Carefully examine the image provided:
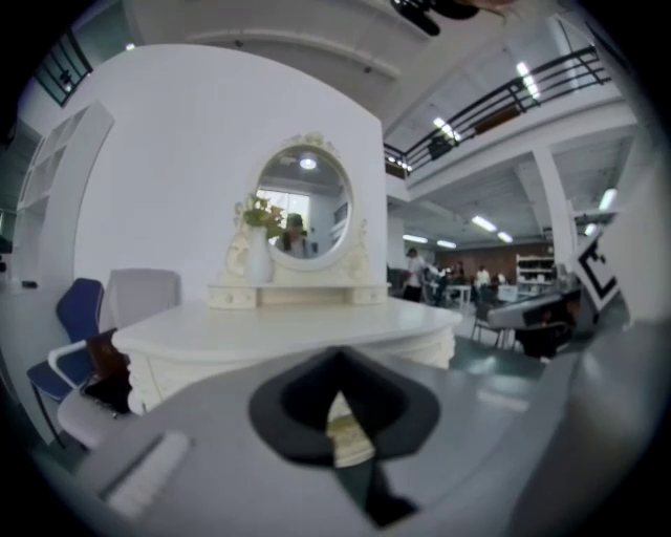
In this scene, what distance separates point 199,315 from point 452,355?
33.91 inches

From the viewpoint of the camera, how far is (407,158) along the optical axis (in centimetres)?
285.4

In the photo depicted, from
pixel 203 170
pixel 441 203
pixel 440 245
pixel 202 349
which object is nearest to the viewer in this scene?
pixel 202 349

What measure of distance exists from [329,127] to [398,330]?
1014 millimetres

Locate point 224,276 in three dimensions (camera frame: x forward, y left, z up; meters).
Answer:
(0.549, 0.437, -0.024)

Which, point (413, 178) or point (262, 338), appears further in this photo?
point (413, 178)

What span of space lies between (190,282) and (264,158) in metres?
0.629

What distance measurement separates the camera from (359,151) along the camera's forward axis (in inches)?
30.47

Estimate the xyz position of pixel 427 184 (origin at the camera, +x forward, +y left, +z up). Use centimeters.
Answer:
(241.2, -164.6, 155.5)

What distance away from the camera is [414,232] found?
16.345 feet

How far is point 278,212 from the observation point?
53.8cm

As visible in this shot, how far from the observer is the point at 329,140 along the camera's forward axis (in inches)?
27.46

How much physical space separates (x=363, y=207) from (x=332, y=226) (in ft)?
0.653

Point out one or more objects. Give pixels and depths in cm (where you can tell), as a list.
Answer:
- stool [348, 439]
- table [295, 330]: 34.9 cm

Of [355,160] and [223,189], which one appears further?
[355,160]

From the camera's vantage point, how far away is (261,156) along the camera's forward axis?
0.589 m

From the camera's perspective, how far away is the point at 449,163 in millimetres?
1863

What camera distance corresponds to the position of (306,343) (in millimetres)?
292
